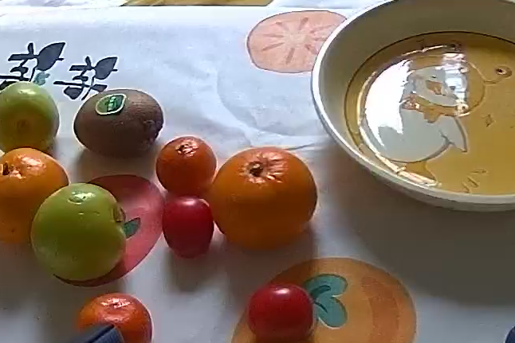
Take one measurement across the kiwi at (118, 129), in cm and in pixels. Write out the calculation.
Real size ~ 4.4 cm
Opposite edges: (118, 89), (118, 157)
Apparent size = 157 - 89 = 68 px
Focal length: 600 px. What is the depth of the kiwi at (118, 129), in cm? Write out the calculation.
Depth = focal length * real size / apparent size = 600 * 4.4 / 68 = 38.8 cm
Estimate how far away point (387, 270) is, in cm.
31.7
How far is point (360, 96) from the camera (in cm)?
39.1
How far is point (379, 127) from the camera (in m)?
0.374
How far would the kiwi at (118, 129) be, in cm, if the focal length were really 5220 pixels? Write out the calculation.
Depth = focal length * real size / apparent size = 5220 * 4.4 / 68 = 337.8 cm
